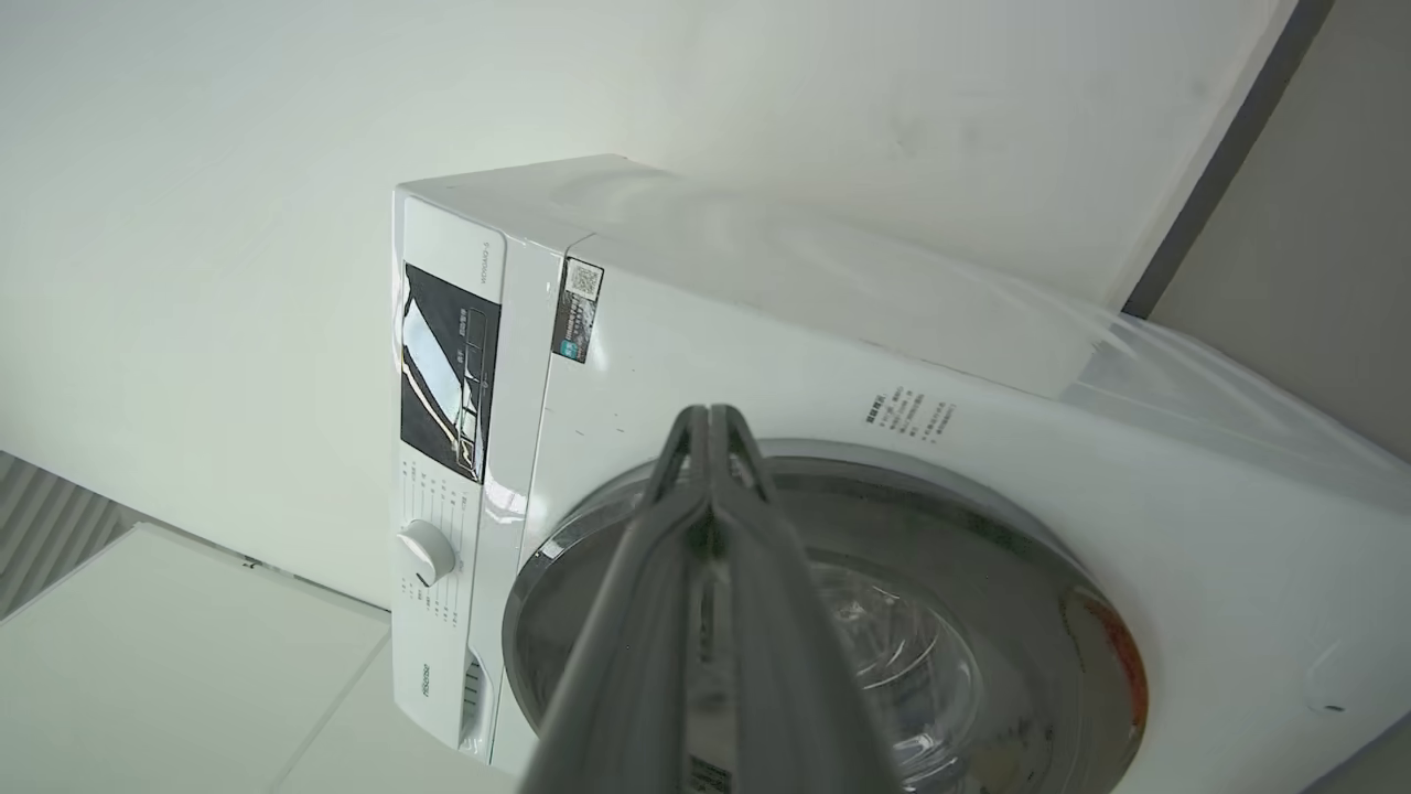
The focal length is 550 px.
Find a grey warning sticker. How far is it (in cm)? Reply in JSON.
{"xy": [580, 288], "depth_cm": 33.7}
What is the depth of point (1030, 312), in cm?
56.3
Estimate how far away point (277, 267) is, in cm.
100.2
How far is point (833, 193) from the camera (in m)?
0.84
